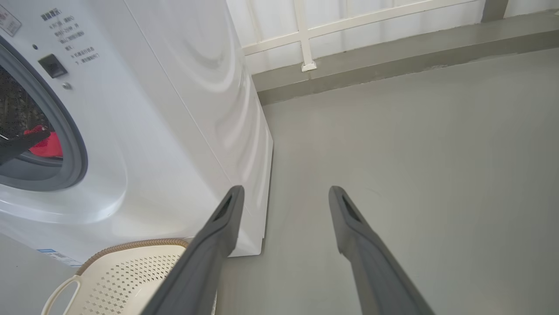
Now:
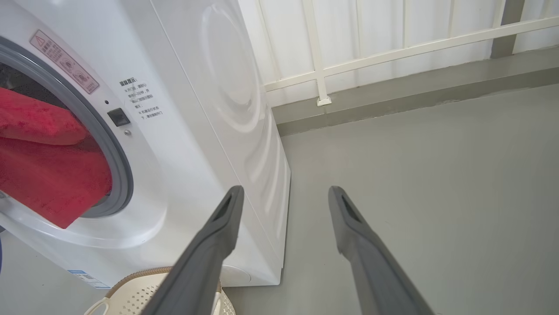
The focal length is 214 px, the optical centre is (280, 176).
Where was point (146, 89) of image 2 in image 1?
[74, 24]
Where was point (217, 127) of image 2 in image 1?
[176, 80]
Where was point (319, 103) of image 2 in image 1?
[303, 68]
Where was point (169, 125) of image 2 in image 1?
[110, 72]
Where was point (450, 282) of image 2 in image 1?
[430, 247]
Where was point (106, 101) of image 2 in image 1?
[34, 46]
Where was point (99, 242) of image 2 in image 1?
[62, 218]
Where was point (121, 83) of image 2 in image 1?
[43, 17]
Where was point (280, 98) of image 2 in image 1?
[262, 64]
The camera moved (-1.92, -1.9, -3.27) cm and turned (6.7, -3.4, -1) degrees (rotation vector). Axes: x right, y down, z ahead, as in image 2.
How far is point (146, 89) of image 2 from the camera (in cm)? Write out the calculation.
Same point in image 1: (74, 24)
Lens distortion: too large to triangulate
Depth by eye ≈ 23.6 cm
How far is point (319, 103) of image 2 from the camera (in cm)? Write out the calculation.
Same point in image 1: (303, 68)
Lens distortion: small
Without the rotation = (303, 68) rotated by (-6.7, 3.4, 1) degrees = (316, 98)
Parallax in y = 98 - 103 = -5 px, too small to triangulate
Depth by eye ≈ 117.1 cm
